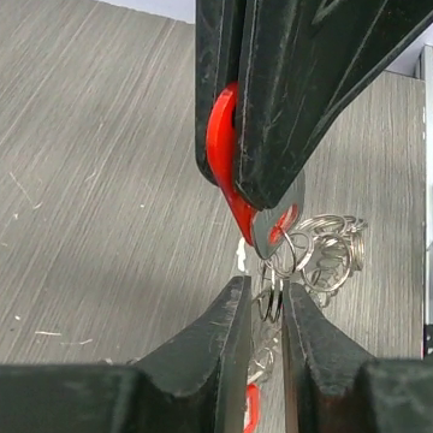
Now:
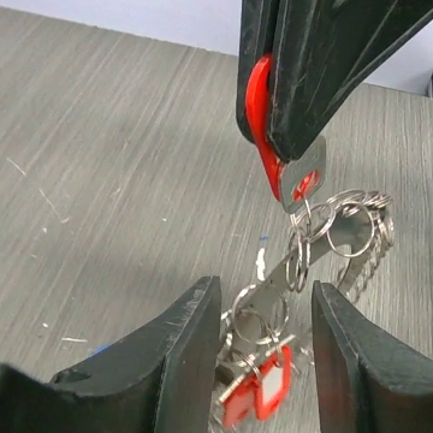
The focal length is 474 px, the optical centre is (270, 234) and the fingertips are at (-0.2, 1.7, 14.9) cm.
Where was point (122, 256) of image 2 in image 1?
[97, 245]
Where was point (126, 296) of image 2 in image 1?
[102, 287]
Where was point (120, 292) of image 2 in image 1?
[96, 283]
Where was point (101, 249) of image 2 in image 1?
[76, 237]
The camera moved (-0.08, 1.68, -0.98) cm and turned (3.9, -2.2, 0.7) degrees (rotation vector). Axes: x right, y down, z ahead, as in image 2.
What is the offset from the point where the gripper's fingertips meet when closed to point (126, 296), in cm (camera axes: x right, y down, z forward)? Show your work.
Match in image 1: (102, 287)
Lens distortion: small
With the camera's turn undone = (102, 287) rotated by (-3.9, 2.2, -0.7) degrees = (122, 321)
Disparity in y = 321 - 296 = 25 px
Pixels from centre = 321 - 234 = 87 px
Depth = (focal length * move down - pixels from centre * move ahead) / disparity = (474 * 1.68 - 87 * (-0.98)) / 25 = (796.32 - (-85.26)) / 25 = 881.58 / 25 = 35.3 cm
Right of the camera = (x - centre x) * depth / focal length = (126 - 270) * 35.3 / 474 = -10.7 cm
Down from the camera = (y - centre y) * depth / focal length = (296 - 234) * 35.3 / 474 = 4.6 cm
Offset = (right, down, depth) - fingertips = (-10.7, 4.6, 35.3) - (-0.2, 1.7, 14.9) = (-10.5, 2.9, 20.4) cm
If I closed now, would that point be between the fingertips? no
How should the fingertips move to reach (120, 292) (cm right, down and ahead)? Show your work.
Match in image 1: (96, 283)
Lens distortion: small
With the camera's turn undone = (96, 283) rotated by (-3.9, 2.2, -0.7) degrees = (116, 317)
Disparity in y = 317 - 292 = 25 px
Pixels from centre = 317 - 234 = 83 px
Depth = (focal length * move down - pixels from centre * move ahead) / disparity = (474 * 1.68 - 83 * (-0.98)) / 25 = (796.32 - (-81.34)) / 25 = 877.66 / 25 = 35.1 cm
Right of the camera = (x - centre x) * depth / focal length = (120 - 270) * 35.1 / 474 = -11.1 cm
Down from the camera = (y - centre y) * depth / focal length = (292 - 234) * 35.1 / 474 = 4.3 cm
Offset = (right, down, depth) - fingertips = (-11.1, 4.3, 35.1) - (-0.2, 1.7, 14.9) = (-10.9, 2.6, 20.2) cm
If I closed now, would that point be between the fingertips? no
